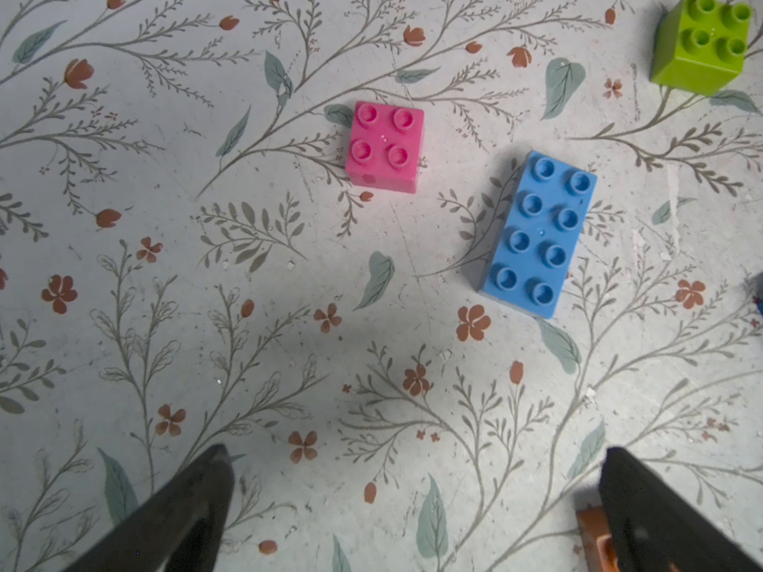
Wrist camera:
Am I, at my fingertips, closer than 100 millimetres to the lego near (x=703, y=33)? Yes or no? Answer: no
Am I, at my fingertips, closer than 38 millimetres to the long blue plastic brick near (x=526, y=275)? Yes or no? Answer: no
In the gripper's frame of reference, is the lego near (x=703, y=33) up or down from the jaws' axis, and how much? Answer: up by 99 millimetres
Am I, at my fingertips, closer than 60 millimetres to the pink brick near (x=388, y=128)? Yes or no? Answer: no
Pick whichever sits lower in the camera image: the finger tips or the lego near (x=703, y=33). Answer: the finger tips
